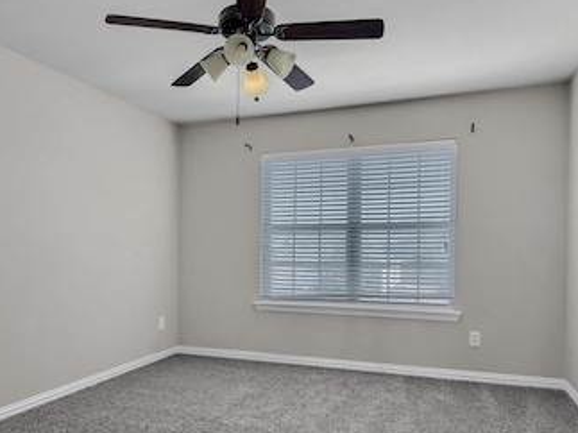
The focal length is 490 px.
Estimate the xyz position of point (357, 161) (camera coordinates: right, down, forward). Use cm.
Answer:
(59, -47, 440)

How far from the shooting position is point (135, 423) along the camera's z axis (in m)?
2.87

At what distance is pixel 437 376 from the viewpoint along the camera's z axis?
3968 millimetres

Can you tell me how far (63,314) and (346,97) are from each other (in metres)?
2.79

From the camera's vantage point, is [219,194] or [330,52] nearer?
[330,52]

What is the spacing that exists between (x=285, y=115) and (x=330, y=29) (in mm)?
2564

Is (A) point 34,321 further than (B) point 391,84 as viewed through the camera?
No

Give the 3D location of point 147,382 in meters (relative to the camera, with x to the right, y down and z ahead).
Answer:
(-1.13, 1.33, 3.75)

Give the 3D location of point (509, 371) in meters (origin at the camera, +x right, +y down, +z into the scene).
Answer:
(1.72, 1.23, 3.83)

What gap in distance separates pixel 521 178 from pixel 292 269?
2.04m

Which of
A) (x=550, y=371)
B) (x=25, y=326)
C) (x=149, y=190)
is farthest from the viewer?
(x=149, y=190)

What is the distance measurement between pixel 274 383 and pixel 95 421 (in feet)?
4.59

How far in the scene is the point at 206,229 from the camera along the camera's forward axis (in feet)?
15.8

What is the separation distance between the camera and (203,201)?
15.8ft

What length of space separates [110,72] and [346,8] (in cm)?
180

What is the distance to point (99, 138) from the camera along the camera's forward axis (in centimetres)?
388

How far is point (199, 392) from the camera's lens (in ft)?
11.5

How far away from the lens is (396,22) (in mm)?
2819

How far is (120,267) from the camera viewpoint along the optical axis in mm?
4058

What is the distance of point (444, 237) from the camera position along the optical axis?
13.4 ft

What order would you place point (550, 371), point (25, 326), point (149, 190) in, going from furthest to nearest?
1. point (149, 190)
2. point (550, 371)
3. point (25, 326)

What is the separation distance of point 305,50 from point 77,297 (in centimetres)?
241

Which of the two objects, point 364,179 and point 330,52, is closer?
point 330,52
